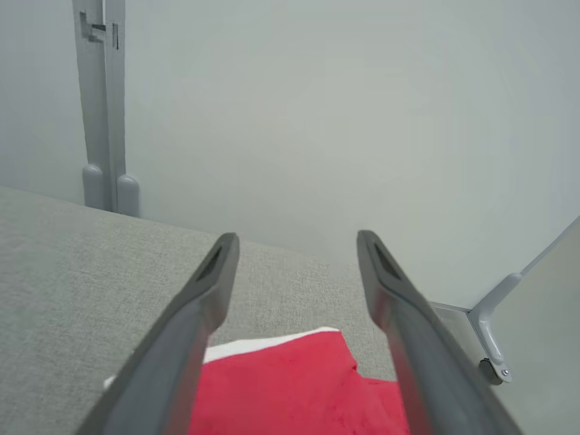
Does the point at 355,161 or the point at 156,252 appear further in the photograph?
the point at 355,161

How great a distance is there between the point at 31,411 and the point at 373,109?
1.808 ft

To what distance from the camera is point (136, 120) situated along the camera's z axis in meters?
0.532

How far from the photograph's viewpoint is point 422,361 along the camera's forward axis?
6.5 centimetres

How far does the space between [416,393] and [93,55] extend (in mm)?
620

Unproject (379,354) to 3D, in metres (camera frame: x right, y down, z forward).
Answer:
(0.085, 0.131, 0.284)

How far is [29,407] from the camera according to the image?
0.166 m

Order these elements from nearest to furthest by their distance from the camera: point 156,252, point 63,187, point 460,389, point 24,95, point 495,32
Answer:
point 460,389 → point 156,252 → point 495,32 → point 24,95 → point 63,187

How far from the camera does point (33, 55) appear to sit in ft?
1.551

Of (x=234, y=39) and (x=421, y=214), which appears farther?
(x=421, y=214)

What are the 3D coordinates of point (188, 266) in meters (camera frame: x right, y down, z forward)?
(-0.100, 0.048, 0.293)

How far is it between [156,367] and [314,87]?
0.506 metres

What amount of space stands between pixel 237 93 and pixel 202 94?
5.9cm

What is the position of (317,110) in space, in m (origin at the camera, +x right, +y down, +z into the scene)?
(0.048, -0.187, 0.519)

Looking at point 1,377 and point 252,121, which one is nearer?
point 1,377

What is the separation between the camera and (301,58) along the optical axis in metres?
0.473

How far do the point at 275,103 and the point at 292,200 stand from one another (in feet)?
0.661

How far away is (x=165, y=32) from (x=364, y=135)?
0.367 metres

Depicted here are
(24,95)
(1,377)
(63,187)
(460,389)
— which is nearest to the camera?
(460,389)

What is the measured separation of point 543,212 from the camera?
64.2 centimetres

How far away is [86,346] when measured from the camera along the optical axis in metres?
0.203

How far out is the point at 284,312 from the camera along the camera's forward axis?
0.936ft

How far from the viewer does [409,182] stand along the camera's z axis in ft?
1.974
